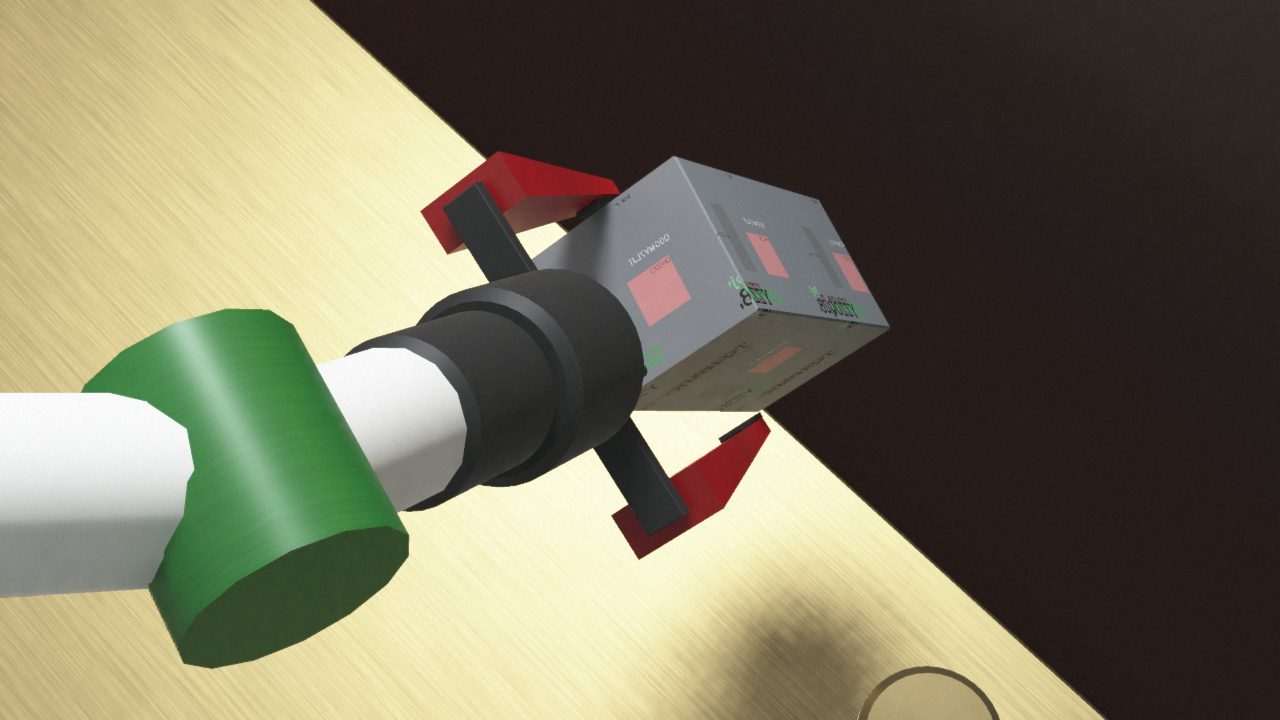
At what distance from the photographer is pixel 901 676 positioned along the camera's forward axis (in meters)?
0.764

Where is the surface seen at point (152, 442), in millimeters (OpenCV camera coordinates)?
(-102, 17, 351)

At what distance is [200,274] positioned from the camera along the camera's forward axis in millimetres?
1000

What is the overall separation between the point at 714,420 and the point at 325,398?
0.578 meters

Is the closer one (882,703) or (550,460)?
(550,460)

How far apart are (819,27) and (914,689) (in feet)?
1.420

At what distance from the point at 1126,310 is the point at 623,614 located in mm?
341

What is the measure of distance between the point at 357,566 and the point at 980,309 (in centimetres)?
81.2

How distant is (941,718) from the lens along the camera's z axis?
2.476 ft

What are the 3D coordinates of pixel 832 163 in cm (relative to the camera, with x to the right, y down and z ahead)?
(13.0, -13.3, 114.0)

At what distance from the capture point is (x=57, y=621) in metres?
0.923

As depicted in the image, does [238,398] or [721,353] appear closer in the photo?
[238,398]

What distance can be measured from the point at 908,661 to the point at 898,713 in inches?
5.25

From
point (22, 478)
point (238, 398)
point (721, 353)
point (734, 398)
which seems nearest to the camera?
point (22, 478)

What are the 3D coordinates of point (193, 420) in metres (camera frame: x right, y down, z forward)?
(-0.095, 0.013, 0.357)

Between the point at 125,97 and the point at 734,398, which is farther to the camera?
the point at 125,97

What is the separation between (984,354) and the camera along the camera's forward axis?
1173 millimetres

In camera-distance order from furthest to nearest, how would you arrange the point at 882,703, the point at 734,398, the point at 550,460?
the point at 882,703, the point at 734,398, the point at 550,460

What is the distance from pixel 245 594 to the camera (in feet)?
1.151

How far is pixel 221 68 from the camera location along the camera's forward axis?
41.54 inches

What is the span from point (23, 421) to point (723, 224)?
1.084 feet

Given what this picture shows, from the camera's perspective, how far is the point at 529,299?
19.15 inches

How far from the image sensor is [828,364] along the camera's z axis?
2.419 ft
